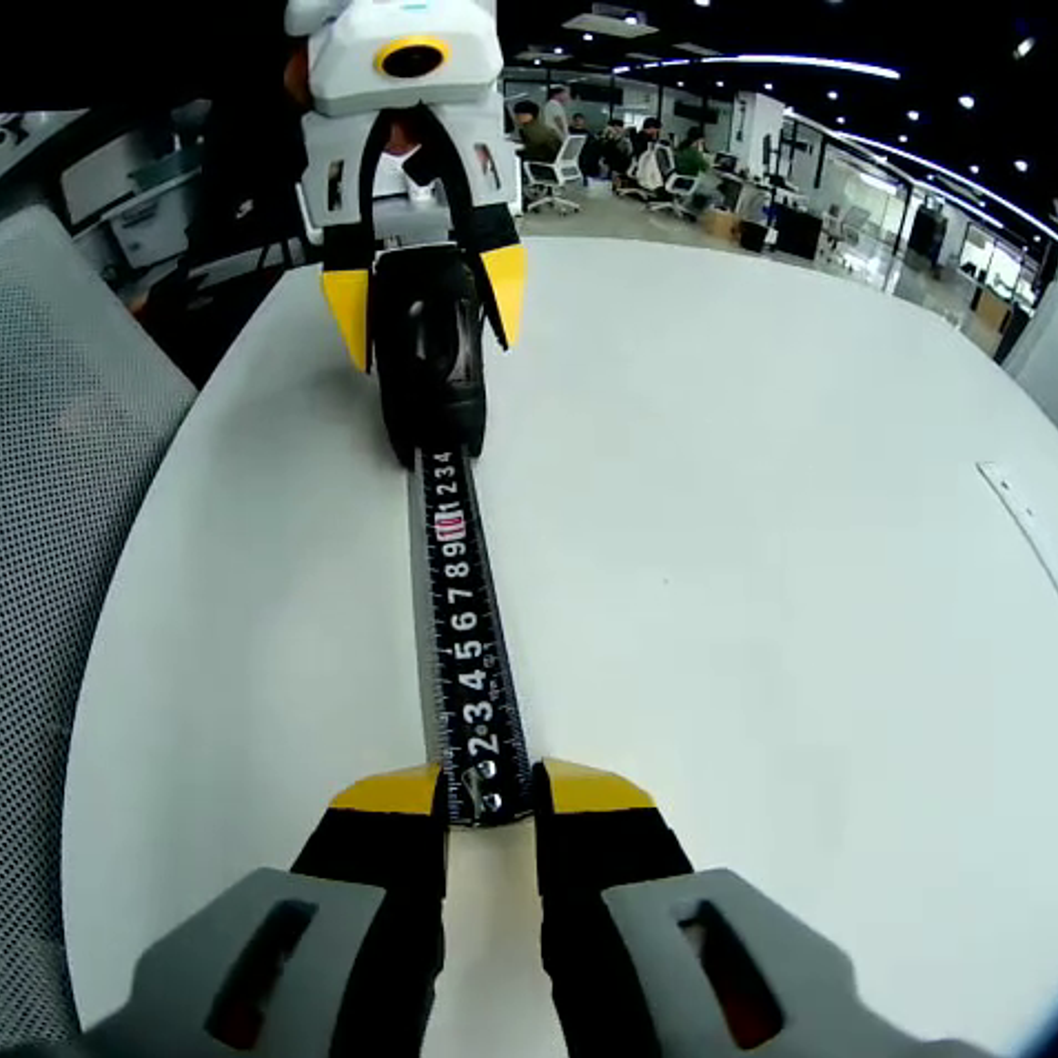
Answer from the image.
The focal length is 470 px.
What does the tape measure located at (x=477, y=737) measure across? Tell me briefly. Width-wise, the tape measure located at (x=477, y=737) comes in at 2.1 cm.
